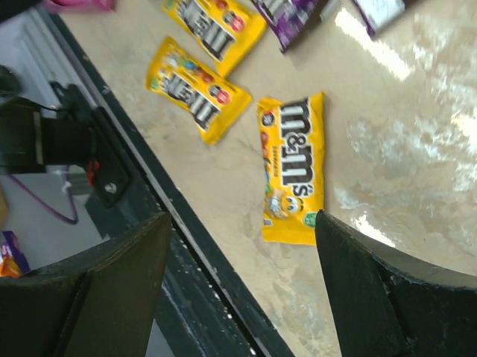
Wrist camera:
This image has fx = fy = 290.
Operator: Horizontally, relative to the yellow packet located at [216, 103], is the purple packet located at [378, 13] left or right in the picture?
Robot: Right
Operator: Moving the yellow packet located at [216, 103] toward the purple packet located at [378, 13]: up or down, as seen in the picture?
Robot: Up
